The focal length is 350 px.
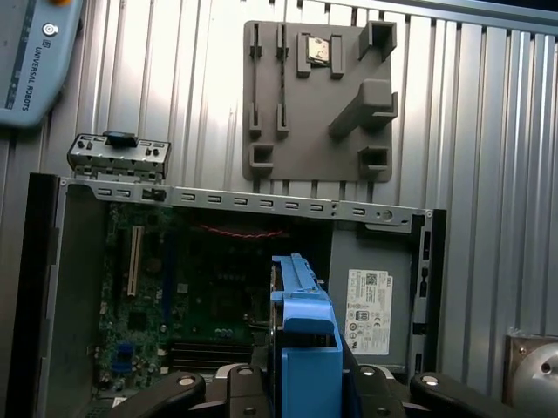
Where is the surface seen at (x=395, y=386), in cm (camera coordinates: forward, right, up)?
(11.0, 3.7, -5.5)

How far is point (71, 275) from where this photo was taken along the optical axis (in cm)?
32.3

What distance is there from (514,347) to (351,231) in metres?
0.370

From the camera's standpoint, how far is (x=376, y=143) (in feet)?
1.576

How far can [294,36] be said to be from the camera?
0.468 meters

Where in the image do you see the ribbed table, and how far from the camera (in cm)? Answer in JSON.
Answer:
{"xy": [488, 131], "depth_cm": 50.8}

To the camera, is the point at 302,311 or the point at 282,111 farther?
the point at 282,111

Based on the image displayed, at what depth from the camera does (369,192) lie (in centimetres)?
48.7

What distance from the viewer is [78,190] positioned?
305mm

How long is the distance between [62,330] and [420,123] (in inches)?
19.81

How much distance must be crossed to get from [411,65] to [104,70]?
0.429 m

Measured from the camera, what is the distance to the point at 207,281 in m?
0.441

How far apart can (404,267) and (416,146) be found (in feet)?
0.797

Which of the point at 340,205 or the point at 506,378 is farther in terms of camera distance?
the point at 506,378

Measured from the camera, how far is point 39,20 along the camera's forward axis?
417 mm

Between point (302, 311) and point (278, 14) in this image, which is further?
point (278, 14)

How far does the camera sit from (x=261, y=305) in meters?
0.444

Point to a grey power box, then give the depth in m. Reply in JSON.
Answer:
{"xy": [370, 305], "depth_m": 0.318}

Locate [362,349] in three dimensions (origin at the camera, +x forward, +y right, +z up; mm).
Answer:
(315, 76, -125)

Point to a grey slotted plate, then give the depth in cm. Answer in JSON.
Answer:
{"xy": [314, 97], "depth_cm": 47.2}
